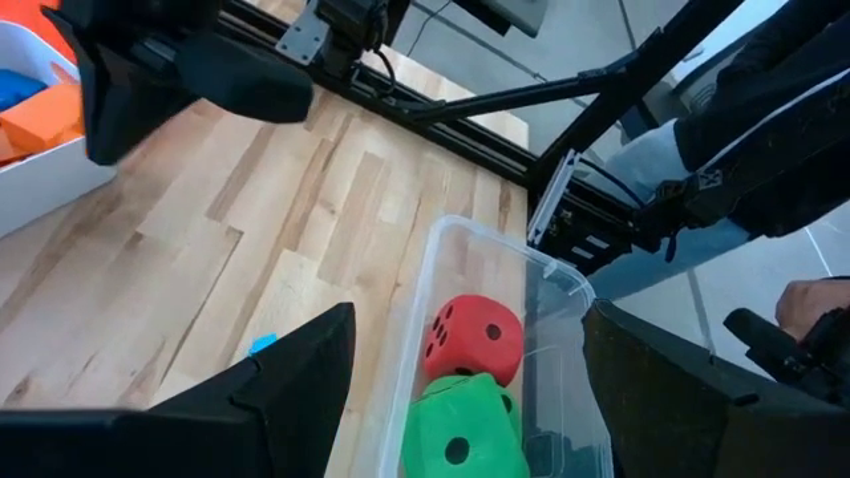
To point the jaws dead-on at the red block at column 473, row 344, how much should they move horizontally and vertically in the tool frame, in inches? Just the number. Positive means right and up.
[1.3, -7.4]
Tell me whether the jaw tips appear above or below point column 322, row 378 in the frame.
above
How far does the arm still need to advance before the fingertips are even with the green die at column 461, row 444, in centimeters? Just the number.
13.4
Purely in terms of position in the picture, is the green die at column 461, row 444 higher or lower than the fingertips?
lower
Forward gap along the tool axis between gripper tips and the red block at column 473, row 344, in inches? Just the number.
10.8
